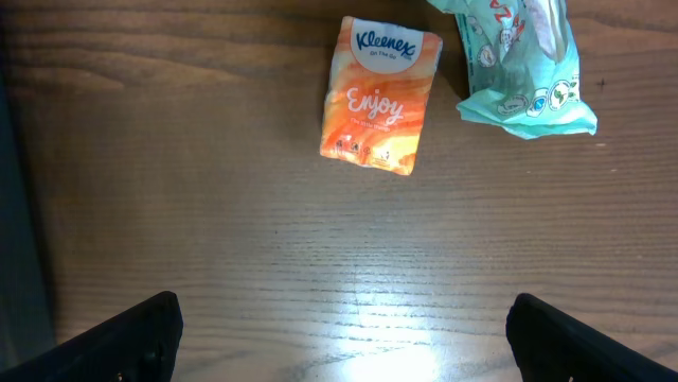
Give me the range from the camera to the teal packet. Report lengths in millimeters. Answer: 158
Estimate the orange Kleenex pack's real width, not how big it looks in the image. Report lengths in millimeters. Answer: 52
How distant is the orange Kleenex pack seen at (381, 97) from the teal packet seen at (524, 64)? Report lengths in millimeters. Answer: 67
